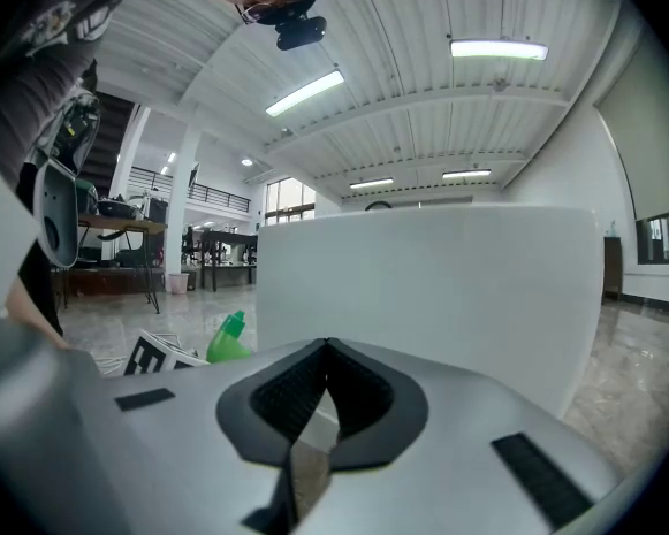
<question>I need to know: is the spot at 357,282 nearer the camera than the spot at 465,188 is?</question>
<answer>Yes</answer>
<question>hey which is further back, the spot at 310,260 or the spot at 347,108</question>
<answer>The spot at 347,108</answer>
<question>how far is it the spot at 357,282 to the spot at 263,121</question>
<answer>~371 cm</answer>
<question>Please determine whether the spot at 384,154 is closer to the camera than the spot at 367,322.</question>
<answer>No</answer>
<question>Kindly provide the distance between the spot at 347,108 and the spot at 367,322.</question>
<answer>~338 cm</answer>
